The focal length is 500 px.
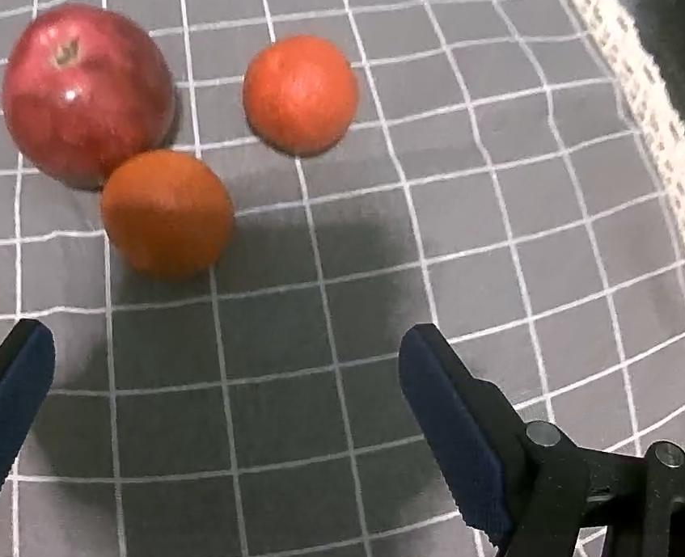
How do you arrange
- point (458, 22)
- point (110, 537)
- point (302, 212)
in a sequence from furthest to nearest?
point (458, 22) → point (302, 212) → point (110, 537)

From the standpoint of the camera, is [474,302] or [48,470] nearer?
[48,470]

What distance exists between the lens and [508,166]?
20.6 cm

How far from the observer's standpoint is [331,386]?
17.9 cm

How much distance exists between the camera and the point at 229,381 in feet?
0.56

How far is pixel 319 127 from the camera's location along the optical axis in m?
0.17

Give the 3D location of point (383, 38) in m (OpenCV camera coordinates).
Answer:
(0.024, -0.112, 0.218)

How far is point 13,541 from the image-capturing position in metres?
0.13

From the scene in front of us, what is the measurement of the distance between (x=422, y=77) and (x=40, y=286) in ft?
0.62

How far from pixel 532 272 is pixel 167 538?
0.555 feet

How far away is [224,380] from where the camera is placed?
17.2 cm

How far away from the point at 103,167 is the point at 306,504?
0.454 feet

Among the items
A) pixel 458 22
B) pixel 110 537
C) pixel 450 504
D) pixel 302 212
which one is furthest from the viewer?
pixel 458 22

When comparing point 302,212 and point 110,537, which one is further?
point 302,212

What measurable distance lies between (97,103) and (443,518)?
0.620 ft

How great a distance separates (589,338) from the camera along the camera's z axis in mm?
193

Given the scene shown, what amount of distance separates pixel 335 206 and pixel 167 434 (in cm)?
10.7

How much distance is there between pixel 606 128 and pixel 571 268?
70 millimetres

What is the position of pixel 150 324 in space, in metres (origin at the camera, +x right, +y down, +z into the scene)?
(-0.069, 0.018, 0.173)

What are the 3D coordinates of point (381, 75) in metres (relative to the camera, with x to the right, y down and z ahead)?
(0.020, -0.091, 0.214)

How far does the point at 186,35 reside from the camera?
0.672 ft

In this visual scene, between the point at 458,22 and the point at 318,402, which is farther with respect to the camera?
the point at 458,22

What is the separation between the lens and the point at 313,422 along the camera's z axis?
0.17m
